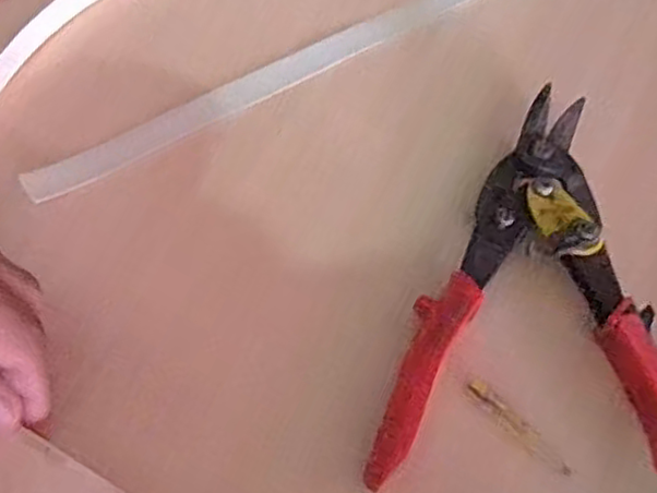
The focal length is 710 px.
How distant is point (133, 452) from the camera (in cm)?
31.7

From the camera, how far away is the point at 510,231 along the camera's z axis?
1.186 ft

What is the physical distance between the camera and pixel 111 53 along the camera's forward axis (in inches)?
16.87

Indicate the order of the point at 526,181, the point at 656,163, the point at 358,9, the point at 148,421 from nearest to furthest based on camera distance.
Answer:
the point at 148,421 < the point at 526,181 < the point at 656,163 < the point at 358,9

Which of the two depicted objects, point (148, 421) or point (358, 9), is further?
point (358, 9)

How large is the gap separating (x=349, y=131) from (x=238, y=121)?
0.066m

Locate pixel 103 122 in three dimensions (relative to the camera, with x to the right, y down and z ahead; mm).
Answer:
(-135, -74, 409)

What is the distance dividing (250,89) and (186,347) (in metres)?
0.164

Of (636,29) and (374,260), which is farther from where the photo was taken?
(636,29)

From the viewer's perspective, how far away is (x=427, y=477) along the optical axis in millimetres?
319

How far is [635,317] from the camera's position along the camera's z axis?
33.8cm

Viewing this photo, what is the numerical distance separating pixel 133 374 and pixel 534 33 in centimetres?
32.9

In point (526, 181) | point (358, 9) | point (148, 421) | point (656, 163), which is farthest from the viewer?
point (358, 9)

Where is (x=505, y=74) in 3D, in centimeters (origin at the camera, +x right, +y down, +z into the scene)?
(11.1, -10.9, 44.6)

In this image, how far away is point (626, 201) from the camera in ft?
1.290

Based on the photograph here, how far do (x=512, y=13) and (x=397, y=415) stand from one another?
0.289m

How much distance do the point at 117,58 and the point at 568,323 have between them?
0.300m

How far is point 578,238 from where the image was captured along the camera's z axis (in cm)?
35.6

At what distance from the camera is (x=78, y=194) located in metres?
0.378

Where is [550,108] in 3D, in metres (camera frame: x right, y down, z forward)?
(0.128, -0.081, 0.413)

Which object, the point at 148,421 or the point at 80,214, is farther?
the point at 80,214

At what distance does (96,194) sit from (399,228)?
16.6 centimetres

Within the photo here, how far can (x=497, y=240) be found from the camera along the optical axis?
0.362 meters
